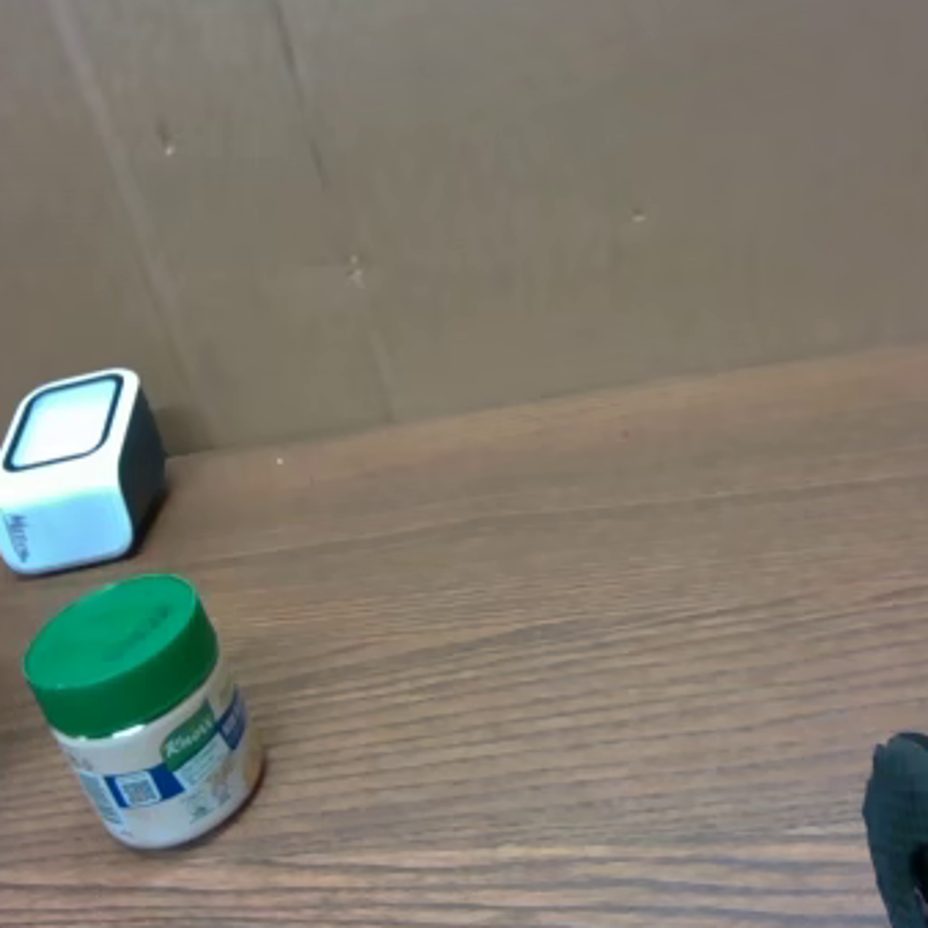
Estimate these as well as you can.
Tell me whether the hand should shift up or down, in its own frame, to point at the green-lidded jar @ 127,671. The gripper should go down.
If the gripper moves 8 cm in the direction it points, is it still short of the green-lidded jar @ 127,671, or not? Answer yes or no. Yes
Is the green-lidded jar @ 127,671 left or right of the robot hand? Left, I think.
